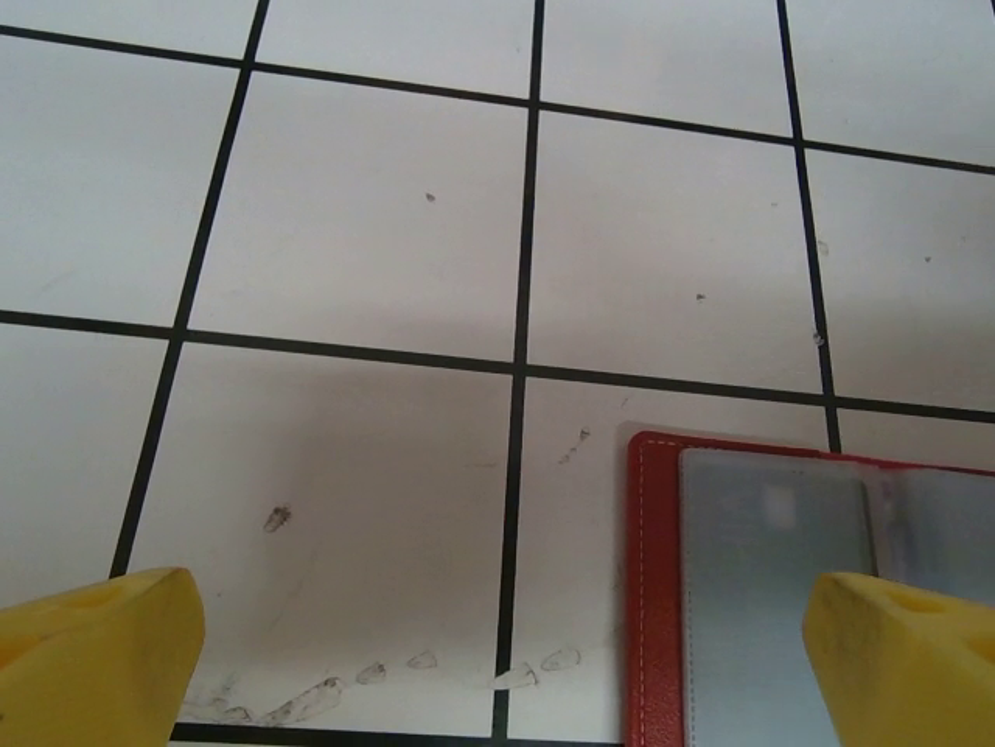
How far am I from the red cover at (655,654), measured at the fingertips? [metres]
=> around 0.087 metres
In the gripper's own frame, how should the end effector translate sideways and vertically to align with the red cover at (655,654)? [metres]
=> right 0.040 metres, down 0.064 metres
